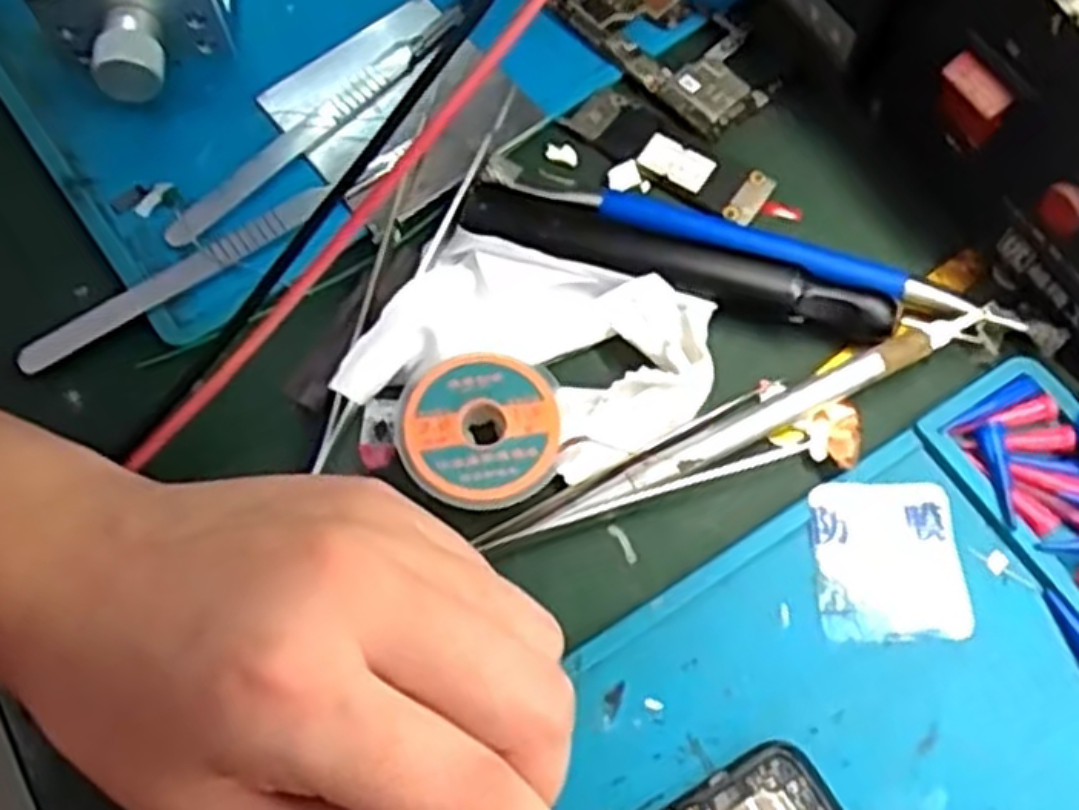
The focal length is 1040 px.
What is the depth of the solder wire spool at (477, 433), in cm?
27.8
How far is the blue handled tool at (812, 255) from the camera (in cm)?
29.6
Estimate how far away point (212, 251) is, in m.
0.30
